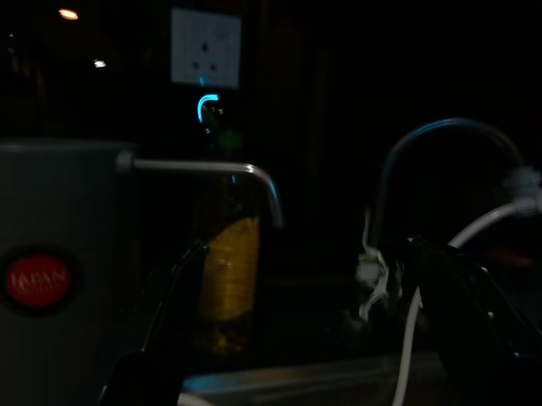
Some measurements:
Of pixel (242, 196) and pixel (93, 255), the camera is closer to pixel (93, 255).
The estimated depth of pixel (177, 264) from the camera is 3.4 inches.
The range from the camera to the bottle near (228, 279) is 16.5 inches.
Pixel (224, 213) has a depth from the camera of 15.5 inches.
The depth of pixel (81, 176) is 8.4 inches.
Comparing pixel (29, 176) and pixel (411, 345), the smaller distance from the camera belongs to pixel (29, 176).
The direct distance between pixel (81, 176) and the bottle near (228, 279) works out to 9.5 inches.
